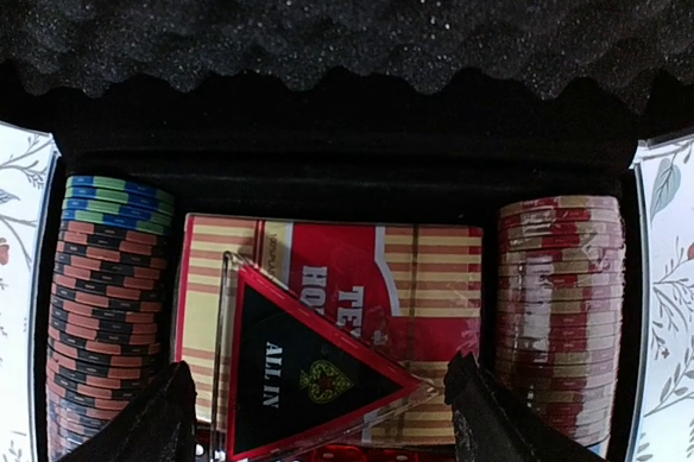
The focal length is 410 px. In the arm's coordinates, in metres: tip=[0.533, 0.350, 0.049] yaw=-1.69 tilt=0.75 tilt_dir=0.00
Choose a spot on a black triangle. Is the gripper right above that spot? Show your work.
Black triangle: at (307, 380)
Where the gripper would land: (324, 377)
Offset right in the picture ≈ -0.005 m
Offset up in the picture ≈ -0.001 m
Picture right, in the arm's axes = (cos(yaw), sin(yaw)) = (cos(-1.69), sin(-1.69)) = (-0.119, -0.993)
Picture up, in the arm's axes = (-sin(yaw), cos(yaw)) = (0.993, -0.119)
Move = offset right * picture right + offset up * picture up = -0.005 * (-0.119, -0.993) + (-0.001) * (0.993, -0.119) = (0.000, 0.005) m
New position = tip + move = (0.533, 0.350) + (0.000, 0.005) = (0.533, 0.355) m
Distance to move = sqrt(0.000^2 + 0.005^2) = 0.005 m
Lined up (within 0.02 m)? 0.005 < 0.02, so yes
